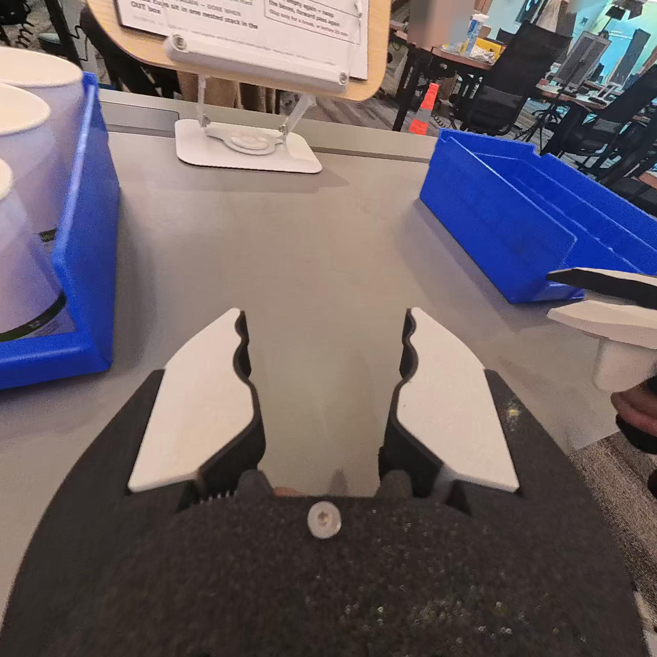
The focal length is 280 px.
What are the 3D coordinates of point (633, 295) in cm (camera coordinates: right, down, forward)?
(23.8, -2.6, 21.5)

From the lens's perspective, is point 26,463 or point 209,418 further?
point 26,463

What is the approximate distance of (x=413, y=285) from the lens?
337 millimetres

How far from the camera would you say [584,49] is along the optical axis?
89.77 inches

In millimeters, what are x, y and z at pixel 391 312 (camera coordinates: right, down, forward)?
(68, -17, 299)

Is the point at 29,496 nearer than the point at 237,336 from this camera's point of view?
No

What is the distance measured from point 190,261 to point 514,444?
0.994 ft

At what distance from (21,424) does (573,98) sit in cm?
407.9

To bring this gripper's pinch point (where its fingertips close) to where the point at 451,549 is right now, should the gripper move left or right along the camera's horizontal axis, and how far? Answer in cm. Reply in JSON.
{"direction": "right", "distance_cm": 2.1}

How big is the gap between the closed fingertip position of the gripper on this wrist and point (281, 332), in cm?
11.8

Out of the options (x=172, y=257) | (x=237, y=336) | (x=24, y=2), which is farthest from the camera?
(x=24, y=2)

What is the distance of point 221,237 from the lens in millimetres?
317

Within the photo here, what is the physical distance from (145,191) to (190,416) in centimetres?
37.8

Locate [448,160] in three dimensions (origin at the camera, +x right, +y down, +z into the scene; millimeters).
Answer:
(180, -252, 413)

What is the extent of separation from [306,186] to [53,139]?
30.2cm

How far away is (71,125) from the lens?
0.777 feet

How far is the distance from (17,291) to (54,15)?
2527 mm

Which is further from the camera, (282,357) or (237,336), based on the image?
(282,357)

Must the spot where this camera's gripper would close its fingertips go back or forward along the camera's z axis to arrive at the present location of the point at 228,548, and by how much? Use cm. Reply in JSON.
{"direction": "back", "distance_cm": 9.8}

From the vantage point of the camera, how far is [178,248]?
291 millimetres

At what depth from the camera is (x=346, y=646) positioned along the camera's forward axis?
1.44 inches

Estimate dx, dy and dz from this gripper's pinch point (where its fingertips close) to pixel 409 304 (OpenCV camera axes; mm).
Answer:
(93, -18, 171)

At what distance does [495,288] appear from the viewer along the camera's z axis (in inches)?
14.52

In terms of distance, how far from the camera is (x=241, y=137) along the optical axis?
1.538 feet

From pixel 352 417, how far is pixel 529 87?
10.861 ft

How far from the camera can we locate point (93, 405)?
18.4 centimetres

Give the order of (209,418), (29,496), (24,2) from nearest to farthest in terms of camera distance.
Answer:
(209,418) < (29,496) < (24,2)
